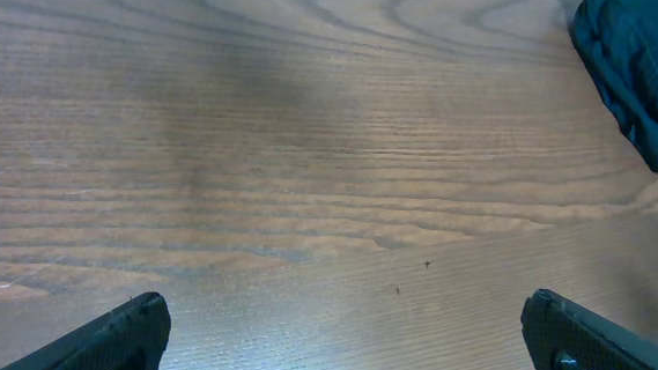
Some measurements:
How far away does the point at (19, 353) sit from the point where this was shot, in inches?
10 in

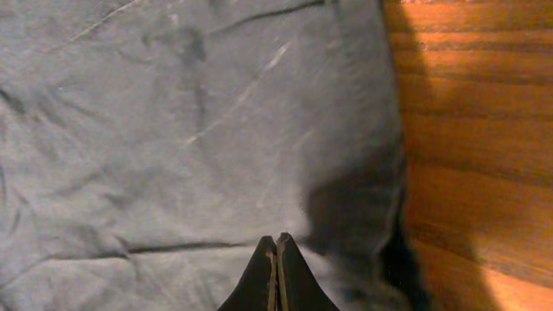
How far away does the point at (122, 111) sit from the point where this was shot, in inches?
6 in

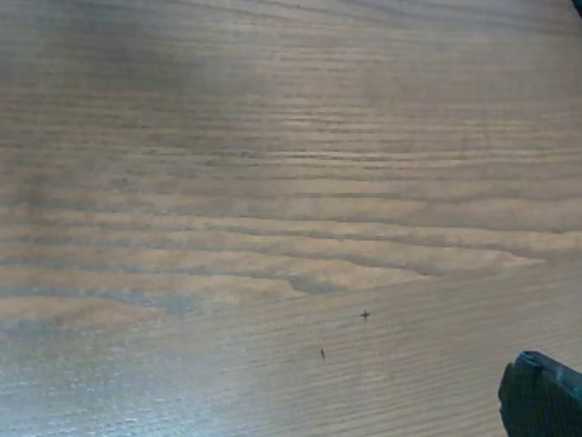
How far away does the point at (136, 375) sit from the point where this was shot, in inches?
11 in

